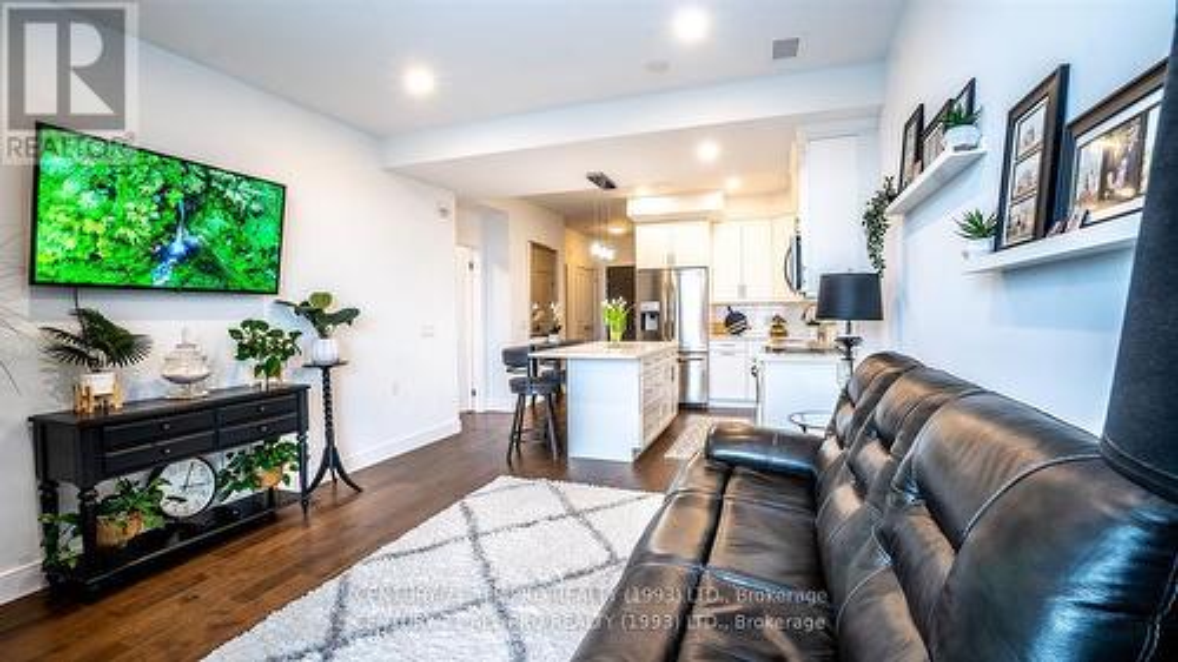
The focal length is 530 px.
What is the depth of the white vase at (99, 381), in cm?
252.4
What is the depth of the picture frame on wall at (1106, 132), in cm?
110.0
